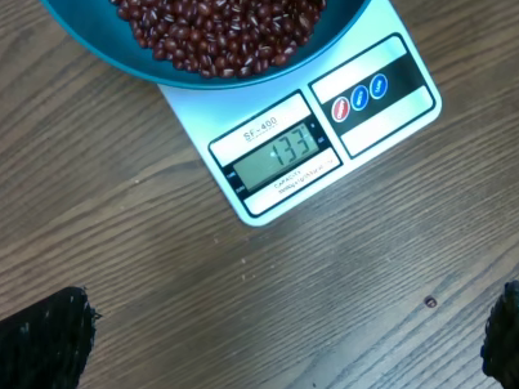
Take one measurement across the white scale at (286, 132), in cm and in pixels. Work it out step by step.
Actual span: about 15.3 cm
Edge pixels: (203, 160), (410, 36)
Apparent span = sqrt((410 - 203)^2 + (160 - 36)^2) = 241 px
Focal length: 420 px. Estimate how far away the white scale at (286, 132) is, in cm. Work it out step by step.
Distance from the camera = focal length * actual span / apparent span = 420 * 15.3 / 241 = 26.7 cm
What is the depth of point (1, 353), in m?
0.07
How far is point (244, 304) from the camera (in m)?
0.28
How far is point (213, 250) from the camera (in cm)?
27.9
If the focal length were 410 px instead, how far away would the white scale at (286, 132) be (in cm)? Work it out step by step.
Distance from the camera = focal length * actual span / apparent span = 410 * 15.3 / 241 = 26.0 cm
